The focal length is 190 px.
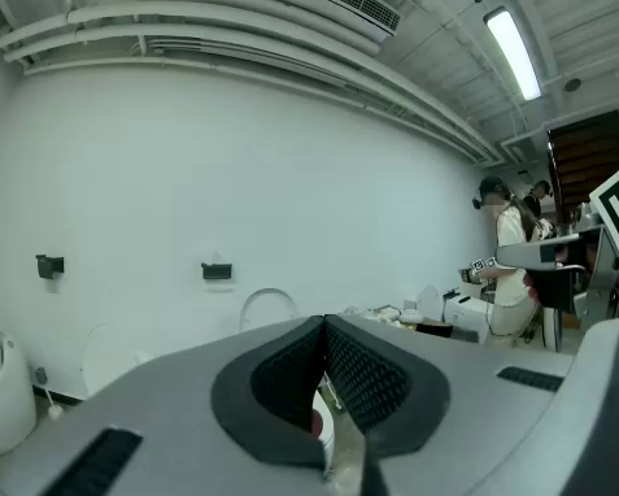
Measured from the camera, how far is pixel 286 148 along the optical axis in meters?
1.275

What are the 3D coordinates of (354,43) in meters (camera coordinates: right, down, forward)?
(0.306, -1.404, 0.910)

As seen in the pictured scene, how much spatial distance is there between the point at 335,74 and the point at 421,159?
4.503 ft

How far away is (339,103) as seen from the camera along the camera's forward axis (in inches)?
57.82

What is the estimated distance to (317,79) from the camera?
1.312 m

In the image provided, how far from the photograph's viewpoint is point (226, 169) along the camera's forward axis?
1.118 meters

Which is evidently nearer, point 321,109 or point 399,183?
point 321,109

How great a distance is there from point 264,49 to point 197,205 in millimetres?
1104

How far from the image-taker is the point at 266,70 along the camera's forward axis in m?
1.138

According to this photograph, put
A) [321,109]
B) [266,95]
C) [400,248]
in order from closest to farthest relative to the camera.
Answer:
1. [266,95]
2. [321,109]
3. [400,248]

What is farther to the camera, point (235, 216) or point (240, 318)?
point (235, 216)

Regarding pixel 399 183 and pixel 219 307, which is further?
pixel 399 183

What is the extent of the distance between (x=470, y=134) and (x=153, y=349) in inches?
145.44

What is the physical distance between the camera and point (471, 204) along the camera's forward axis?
2.500m

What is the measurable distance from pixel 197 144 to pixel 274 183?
1.826 ft

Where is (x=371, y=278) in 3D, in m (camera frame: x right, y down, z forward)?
(0.512, 0.259, 1.581)

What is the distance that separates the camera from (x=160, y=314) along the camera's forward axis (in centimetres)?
97.6

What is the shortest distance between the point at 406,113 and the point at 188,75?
2.070 metres

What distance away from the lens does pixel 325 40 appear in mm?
851

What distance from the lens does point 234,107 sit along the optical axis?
1.110 meters

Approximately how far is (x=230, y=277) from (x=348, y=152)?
1.310 metres

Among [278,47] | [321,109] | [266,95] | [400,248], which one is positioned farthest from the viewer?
[400,248]

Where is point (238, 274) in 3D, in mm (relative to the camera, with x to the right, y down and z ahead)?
(-433, 167, 1166)
